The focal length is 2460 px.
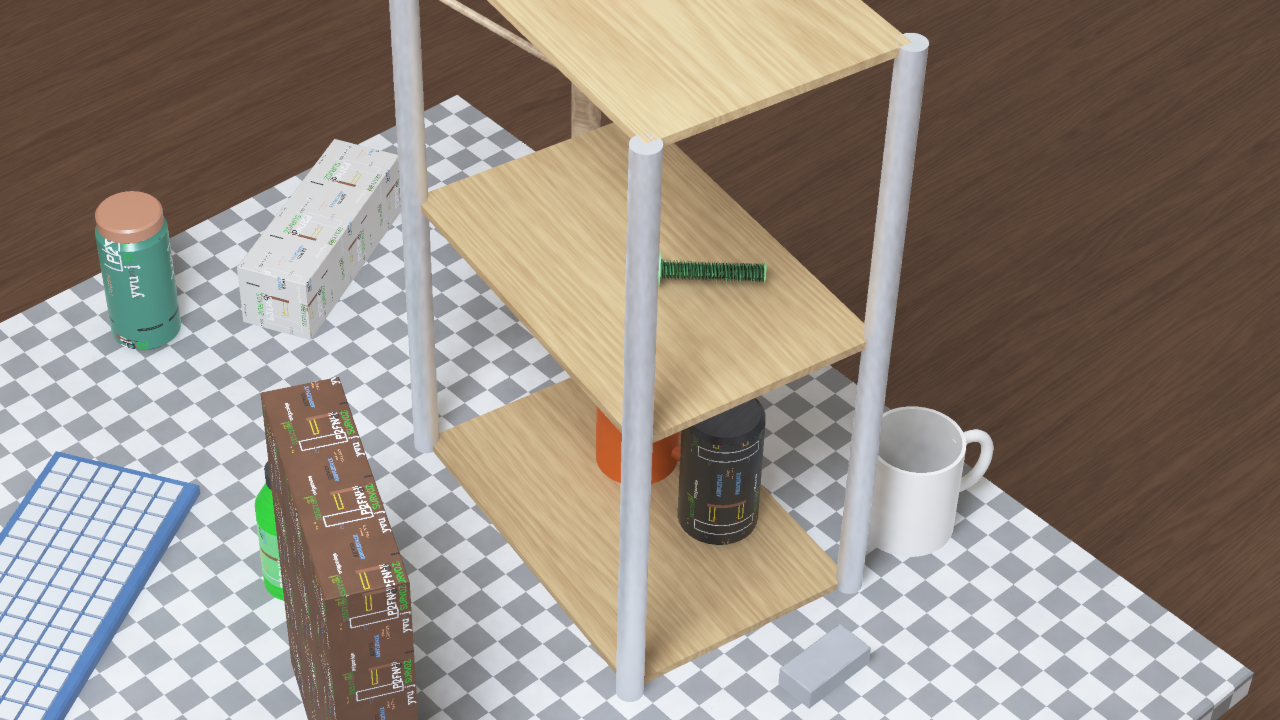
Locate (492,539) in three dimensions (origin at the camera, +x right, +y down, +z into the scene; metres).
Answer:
(-0.120, 0.147, 2.009)

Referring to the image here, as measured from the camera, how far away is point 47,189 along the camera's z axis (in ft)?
10.877

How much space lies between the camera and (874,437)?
1856 mm

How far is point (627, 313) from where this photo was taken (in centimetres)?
162.3

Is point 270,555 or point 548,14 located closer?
point 548,14

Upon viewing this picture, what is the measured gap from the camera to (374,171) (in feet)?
7.390

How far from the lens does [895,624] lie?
6.400ft

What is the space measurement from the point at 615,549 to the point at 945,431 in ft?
0.933

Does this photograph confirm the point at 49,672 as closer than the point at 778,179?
Yes

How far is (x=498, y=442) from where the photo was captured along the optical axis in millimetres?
2081

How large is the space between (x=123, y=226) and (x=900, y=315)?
4.386 ft

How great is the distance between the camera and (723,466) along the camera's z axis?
1.933 metres

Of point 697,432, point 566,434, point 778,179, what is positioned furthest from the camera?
point 778,179

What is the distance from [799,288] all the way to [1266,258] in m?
1.599

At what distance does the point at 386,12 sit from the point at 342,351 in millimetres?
1554

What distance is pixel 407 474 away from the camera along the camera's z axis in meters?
2.061

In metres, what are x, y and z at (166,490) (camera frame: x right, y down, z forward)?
(-0.388, 0.107, 2.018)
